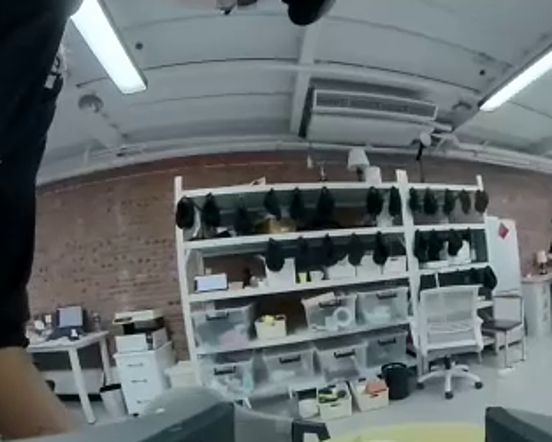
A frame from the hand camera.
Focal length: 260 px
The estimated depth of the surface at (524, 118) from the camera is 2.481m.
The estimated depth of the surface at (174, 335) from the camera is 2.706m.
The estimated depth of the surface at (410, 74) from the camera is 2.307m.
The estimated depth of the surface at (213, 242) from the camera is 2.252m.
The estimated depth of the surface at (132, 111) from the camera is 2.859m.
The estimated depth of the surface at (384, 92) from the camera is 2.480m.
